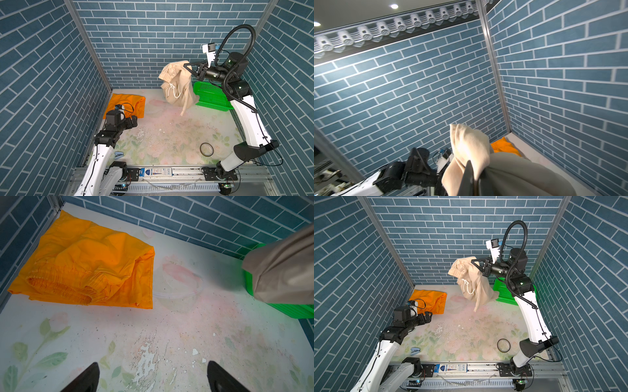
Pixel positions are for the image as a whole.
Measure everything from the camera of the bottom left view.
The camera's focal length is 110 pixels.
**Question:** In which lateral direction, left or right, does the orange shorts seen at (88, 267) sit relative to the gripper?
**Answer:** Left, no doubt.

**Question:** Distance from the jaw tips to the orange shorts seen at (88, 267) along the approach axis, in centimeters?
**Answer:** It's 24.3 cm.

